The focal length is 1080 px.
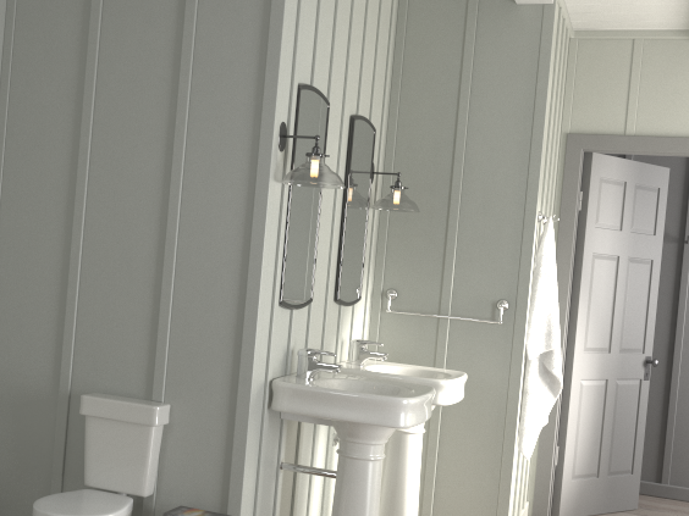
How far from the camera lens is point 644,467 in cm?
751

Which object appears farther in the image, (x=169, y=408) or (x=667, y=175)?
(x=667, y=175)

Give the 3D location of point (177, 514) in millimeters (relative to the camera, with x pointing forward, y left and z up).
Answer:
(3788, 589, -913)

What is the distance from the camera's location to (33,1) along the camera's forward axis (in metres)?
4.17

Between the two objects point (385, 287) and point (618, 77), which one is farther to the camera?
point (618, 77)

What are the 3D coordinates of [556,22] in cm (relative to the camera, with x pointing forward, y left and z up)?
(561, -104, 117)

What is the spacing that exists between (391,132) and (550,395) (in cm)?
154

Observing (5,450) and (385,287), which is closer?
(5,450)

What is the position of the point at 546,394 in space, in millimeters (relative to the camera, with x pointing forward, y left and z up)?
(5595, -990, -682)

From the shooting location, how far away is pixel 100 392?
4054 mm

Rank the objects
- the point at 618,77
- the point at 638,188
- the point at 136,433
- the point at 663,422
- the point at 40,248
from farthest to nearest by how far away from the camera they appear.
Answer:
1. the point at 663,422
2. the point at 638,188
3. the point at 618,77
4. the point at 40,248
5. the point at 136,433

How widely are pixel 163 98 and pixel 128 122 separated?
17 centimetres

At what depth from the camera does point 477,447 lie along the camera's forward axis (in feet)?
17.9

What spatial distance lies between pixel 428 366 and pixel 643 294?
193 cm

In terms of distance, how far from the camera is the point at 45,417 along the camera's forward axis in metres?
4.12

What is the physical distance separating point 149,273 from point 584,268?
3166 mm

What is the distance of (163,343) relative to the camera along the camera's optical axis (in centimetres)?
398

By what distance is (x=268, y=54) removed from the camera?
3.90 meters

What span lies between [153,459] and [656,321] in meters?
4.54

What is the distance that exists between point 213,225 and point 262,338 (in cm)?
46

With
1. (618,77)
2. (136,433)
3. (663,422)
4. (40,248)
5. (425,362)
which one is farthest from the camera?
(663,422)

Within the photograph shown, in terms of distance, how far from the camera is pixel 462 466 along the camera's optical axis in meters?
5.47

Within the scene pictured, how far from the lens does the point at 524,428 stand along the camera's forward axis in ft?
18.1
